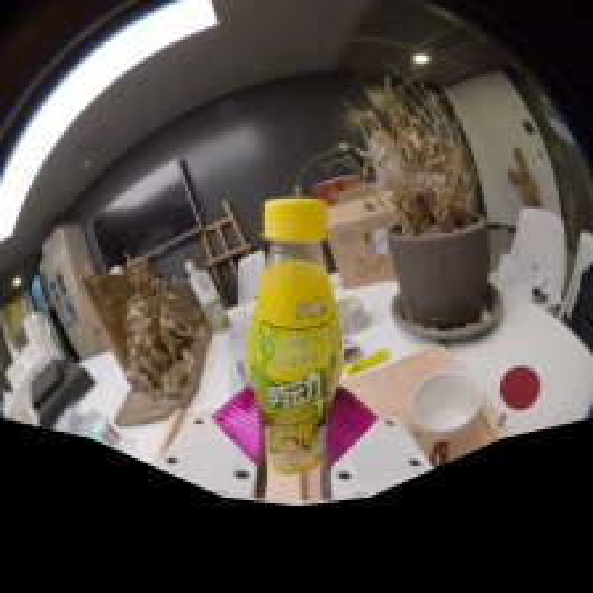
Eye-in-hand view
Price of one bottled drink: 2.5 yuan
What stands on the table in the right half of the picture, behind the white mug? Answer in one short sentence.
It is a dried-out plant in a grey pot.
Looking at this photo, what's the depth of the big potted plant at (432, 191) in cm?
Measured from the camera, the big potted plant at (432, 191) is 34.6 centimeters away.
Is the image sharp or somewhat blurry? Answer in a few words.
Somewhat soft and blurry.
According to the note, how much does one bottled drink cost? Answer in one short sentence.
One bottled drink costs 2.5 yuan.
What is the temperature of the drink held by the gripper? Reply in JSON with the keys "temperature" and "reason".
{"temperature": null, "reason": "The photo can't show how warm or cold the drink is."}
